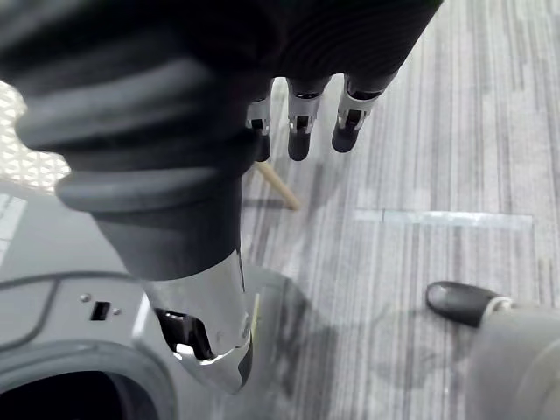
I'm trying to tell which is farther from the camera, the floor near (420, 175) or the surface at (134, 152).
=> The floor near (420, 175).
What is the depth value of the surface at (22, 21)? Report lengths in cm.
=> Looks like 3.1 cm.
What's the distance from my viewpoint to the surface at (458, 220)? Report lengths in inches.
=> Estimated at 20.7 in.
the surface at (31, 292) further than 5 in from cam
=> Yes.
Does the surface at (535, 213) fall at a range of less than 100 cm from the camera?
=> Yes.
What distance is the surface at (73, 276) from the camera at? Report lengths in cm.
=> 21.4 cm.
